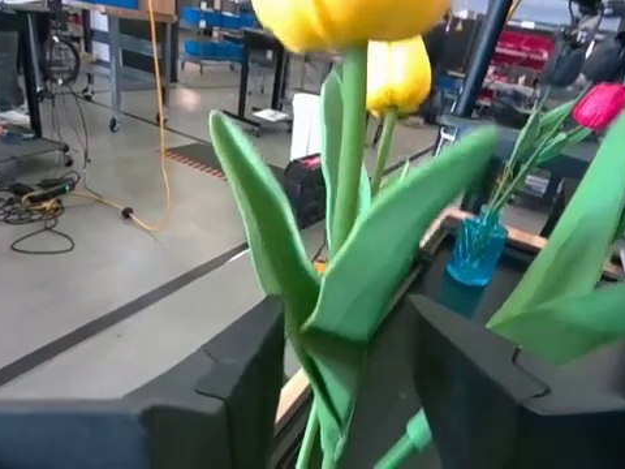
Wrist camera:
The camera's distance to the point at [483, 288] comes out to 60 cm.
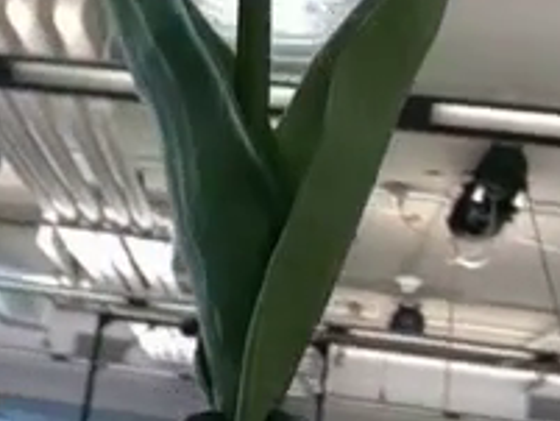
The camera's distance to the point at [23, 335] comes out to 483 cm.
